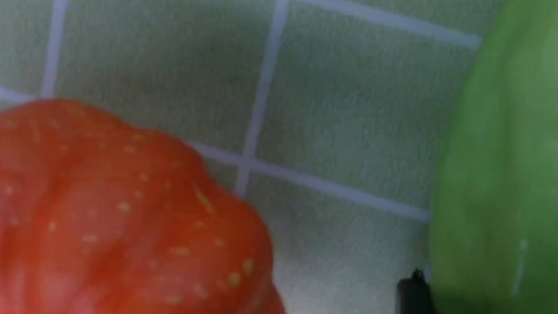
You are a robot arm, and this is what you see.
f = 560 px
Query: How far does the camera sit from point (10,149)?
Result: ~9.8 cm
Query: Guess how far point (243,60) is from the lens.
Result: ~13.1 cm
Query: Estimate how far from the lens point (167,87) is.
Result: ~13.8 cm
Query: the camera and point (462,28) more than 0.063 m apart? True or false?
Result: true
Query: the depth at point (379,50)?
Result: ~12.3 cm
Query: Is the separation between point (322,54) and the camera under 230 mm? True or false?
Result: true
